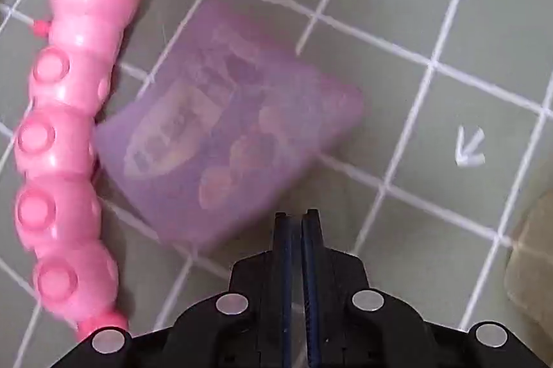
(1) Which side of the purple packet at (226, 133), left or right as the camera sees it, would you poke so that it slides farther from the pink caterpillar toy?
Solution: left
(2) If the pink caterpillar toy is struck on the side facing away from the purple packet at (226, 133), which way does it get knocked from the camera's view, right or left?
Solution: right
